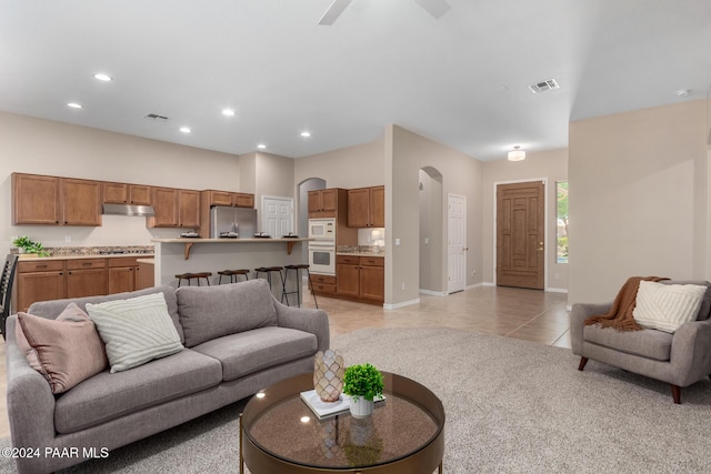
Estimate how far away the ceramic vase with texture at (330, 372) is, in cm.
180.7
